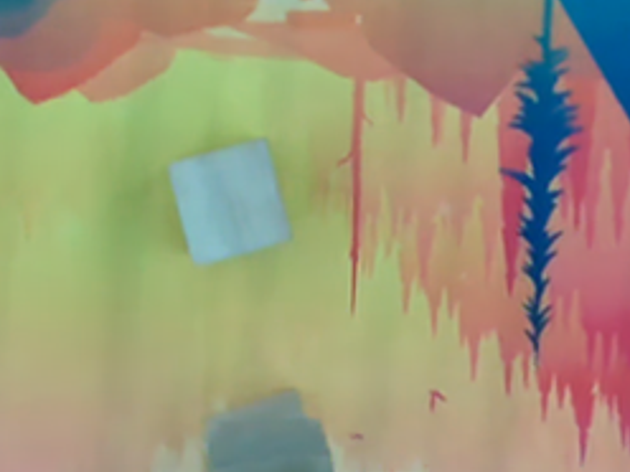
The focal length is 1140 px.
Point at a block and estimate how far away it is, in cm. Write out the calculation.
Position in the image: (227, 189)
Opposite edges: (215, 150), (243, 253)
Apparent size = sqrt((243 - 215)**2 + (253 - 150)**2) = 107 px
Physical size ~ 3.0 cm
Distance from the camera = focal length * physical size / apparent size = 1140 * 3.0 / 107 = 32.0 cm
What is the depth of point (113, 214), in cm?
35.2
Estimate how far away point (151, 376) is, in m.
0.35
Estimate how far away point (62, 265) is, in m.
0.35
